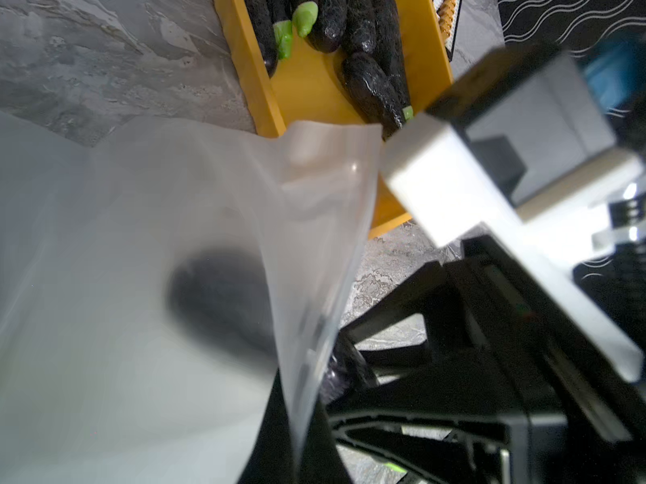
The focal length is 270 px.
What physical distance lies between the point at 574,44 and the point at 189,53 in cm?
69.7

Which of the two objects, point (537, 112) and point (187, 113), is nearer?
point (537, 112)

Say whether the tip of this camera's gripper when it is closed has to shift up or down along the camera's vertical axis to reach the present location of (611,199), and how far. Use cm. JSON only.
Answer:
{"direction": "up", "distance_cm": 5.5}

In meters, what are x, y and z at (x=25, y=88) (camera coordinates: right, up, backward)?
(-0.206, 0.100, -0.163)

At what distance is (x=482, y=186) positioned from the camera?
0.073 metres

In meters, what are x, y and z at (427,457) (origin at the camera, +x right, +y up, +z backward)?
(0.044, -0.086, -0.125)

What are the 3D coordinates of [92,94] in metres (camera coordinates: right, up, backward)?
(-0.175, 0.105, -0.184)

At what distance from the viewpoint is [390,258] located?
355 millimetres

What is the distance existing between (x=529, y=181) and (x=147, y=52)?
0.900ft

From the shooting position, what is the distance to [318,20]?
26.8 cm

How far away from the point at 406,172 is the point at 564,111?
3.5cm

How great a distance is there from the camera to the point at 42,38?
0.551 feet

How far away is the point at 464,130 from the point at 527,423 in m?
0.081

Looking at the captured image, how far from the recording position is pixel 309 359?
0.297ft

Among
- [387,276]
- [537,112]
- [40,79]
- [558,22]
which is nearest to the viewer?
[537,112]

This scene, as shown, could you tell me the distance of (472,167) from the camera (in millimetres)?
70

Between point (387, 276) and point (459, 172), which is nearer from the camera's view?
point (459, 172)

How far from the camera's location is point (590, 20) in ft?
1.710

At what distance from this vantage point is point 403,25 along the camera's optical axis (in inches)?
12.98

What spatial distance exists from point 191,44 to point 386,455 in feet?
1.024

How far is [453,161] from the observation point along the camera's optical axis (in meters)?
0.069

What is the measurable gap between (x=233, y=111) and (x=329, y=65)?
136 mm

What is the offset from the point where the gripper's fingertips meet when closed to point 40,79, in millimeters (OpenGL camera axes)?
(-191, 153, -70)

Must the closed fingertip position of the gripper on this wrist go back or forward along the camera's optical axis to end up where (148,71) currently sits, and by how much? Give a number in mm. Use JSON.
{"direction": "forward", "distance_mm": 109}

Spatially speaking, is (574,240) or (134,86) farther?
(134,86)

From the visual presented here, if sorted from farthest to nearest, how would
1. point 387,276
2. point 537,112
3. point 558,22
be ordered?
1. point 558,22
2. point 387,276
3. point 537,112

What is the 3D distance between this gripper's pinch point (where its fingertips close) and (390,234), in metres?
0.283
